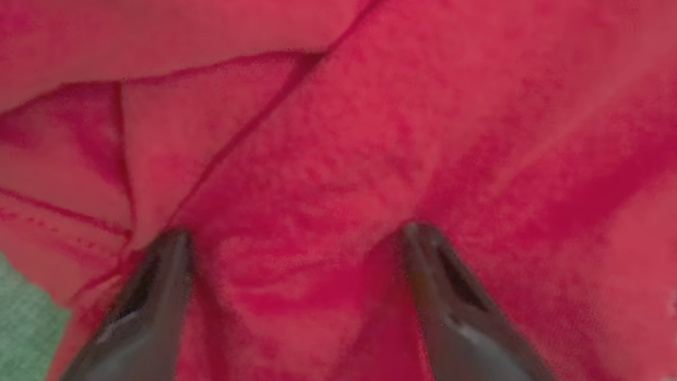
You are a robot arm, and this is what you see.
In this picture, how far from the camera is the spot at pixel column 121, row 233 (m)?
approx. 0.098 meters
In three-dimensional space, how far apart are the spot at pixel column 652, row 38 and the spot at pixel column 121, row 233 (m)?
approx. 0.109 meters
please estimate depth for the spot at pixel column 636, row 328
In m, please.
approx. 0.105 meters
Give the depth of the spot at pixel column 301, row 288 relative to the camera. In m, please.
approx. 0.101 meters
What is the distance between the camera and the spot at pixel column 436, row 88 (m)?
approx. 0.101 meters
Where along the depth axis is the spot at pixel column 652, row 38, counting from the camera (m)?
approx. 0.107 meters
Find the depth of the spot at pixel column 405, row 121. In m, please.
approx. 0.100 meters
